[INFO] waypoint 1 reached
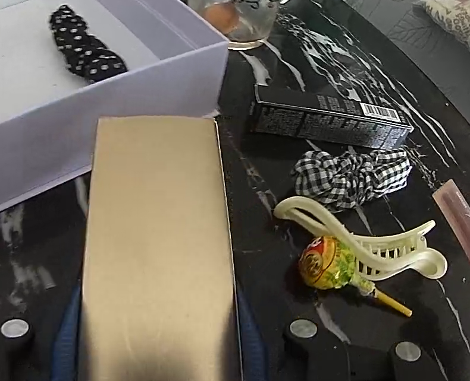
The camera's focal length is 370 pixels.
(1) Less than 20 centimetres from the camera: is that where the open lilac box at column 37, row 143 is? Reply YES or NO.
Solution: YES
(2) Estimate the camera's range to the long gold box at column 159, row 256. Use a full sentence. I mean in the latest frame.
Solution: The estimated depth of the long gold box at column 159, row 256 from the camera is 10 centimetres.
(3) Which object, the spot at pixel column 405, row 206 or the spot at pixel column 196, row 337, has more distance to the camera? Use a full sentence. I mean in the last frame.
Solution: As for the spot at pixel column 405, row 206 and the spot at pixel column 196, row 337, the farther away is the spot at pixel column 405, row 206.
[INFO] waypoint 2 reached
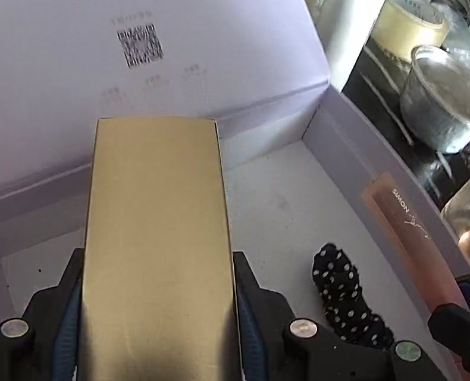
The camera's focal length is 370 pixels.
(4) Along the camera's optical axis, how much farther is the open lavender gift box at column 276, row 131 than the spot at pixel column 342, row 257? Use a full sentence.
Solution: Compared with the spot at pixel column 342, row 257, the open lavender gift box at column 276, row 131 is farther from the lens by 3 centimetres.
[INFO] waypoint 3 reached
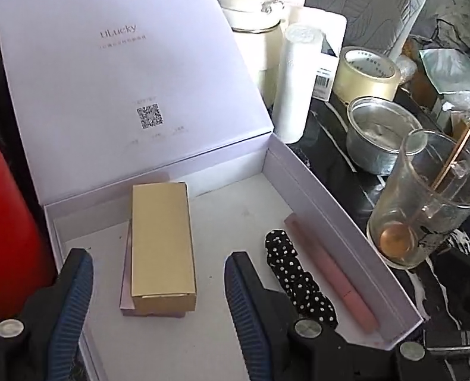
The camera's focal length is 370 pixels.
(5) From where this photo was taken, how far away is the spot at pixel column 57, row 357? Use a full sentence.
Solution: Seen from the camera, the spot at pixel column 57, row 357 lies at a depth of 7 centimetres.
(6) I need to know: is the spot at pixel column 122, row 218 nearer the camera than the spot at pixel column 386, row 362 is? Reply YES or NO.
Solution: NO
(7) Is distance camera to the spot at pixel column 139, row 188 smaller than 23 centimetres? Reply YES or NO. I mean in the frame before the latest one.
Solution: YES
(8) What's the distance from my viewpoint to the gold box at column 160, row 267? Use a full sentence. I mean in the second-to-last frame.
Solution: The distance between the lens and the gold box at column 160, row 267 is 10 centimetres.
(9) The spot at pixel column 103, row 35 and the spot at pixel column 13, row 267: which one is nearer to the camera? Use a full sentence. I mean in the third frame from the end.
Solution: Of the spot at pixel column 103, row 35 and the spot at pixel column 13, row 267, the camera is closer to the spot at pixel column 13, row 267.
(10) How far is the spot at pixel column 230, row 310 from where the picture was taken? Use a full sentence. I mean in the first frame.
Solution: In camera coordinates, the spot at pixel column 230, row 310 has a depth of 10 centimetres.
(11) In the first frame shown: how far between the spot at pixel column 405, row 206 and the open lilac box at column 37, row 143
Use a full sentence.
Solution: The distance from the spot at pixel column 405, row 206 to the open lilac box at column 37, row 143 is 23 centimetres.
